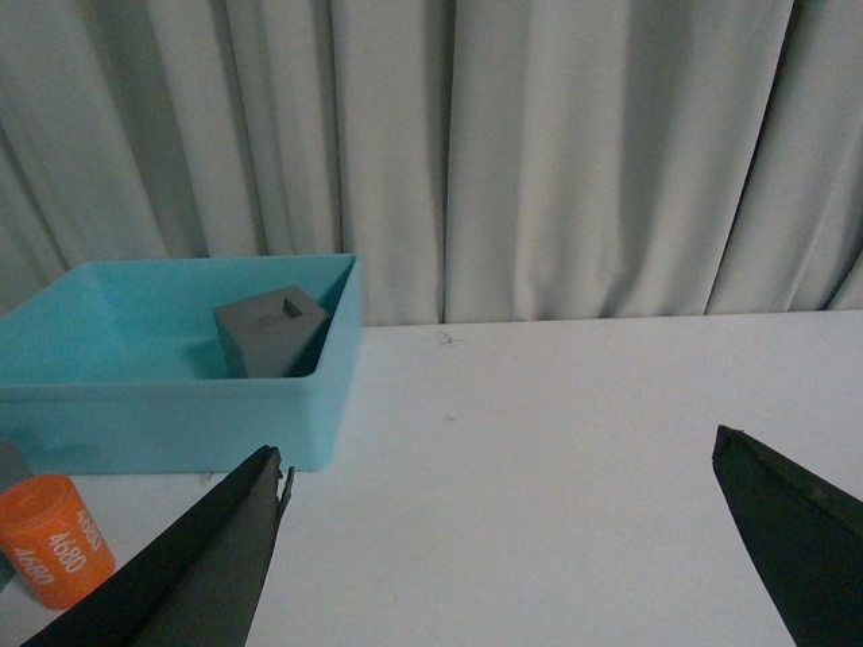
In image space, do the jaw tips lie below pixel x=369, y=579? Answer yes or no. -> no
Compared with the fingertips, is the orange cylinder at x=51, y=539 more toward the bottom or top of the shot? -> bottom
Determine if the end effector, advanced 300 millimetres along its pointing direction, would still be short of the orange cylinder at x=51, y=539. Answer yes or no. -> no
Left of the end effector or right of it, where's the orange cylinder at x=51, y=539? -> left
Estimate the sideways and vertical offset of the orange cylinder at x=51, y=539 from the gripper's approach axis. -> left 243 millimetres, then down 206 millimetres
